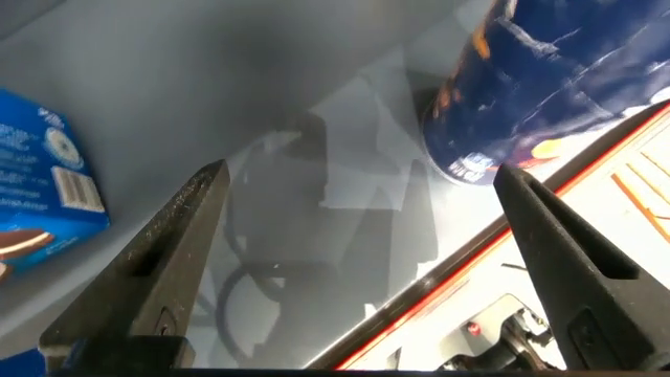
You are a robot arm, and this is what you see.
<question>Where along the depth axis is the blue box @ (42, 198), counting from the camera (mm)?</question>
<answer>157 mm</answer>
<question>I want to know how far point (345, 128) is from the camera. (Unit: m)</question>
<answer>0.206 m</answer>
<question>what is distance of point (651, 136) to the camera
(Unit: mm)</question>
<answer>183 mm</answer>
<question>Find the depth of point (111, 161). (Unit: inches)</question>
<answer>8.2 in</answer>
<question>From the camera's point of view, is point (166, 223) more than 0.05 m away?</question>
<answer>yes</answer>
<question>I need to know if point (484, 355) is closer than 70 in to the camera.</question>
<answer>yes</answer>
